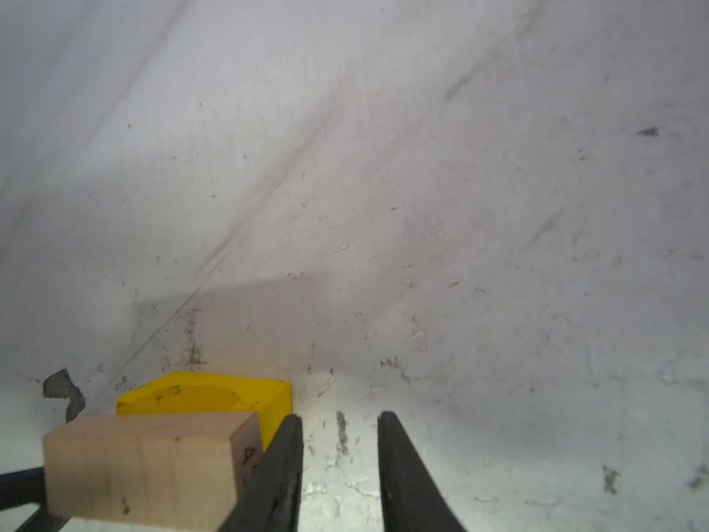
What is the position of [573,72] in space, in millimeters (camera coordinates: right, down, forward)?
(68, -57, 96)

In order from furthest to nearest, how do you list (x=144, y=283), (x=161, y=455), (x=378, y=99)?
(x=144, y=283) > (x=378, y=99) > (x=161, y=455)

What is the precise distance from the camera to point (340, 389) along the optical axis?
0.116 m

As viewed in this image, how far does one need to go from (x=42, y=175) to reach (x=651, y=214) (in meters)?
0.267

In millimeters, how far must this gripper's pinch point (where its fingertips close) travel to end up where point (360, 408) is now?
21

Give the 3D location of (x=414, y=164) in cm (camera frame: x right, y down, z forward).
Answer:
(2.1, -3.4, 10.8)

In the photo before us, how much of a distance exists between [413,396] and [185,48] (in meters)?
0.168

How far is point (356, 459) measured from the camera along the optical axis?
0.115m

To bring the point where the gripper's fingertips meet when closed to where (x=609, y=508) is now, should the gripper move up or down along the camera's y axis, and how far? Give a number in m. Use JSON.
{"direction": "down", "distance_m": 0.021}

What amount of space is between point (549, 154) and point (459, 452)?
0.319 feet

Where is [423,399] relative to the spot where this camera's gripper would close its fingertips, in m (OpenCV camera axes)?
(0.031, -0.004, 0.014)

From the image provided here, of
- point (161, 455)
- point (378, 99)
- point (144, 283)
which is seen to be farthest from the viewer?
point (144, 283)

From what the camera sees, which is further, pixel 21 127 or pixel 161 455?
pixel 21 127

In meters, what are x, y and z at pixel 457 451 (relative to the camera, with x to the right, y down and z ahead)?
(0.035, 0.060, 0.107)

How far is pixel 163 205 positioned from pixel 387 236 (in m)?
0.104

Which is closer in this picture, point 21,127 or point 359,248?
point 359,248

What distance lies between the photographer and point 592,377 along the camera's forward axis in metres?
0.097

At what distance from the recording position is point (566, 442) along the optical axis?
0.326 ft

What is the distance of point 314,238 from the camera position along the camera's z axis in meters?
0.117

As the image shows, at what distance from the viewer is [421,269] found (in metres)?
0.108

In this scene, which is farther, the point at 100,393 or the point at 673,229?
the point at 100,393

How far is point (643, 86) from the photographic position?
0.092 metres

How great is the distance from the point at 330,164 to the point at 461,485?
11.7 centimetres

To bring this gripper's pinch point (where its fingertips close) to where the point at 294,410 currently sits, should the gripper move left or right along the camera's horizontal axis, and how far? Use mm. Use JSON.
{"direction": "left", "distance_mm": 17}

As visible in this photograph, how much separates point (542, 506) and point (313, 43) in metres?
0.172

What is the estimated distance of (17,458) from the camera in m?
0.161

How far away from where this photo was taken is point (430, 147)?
0.106m
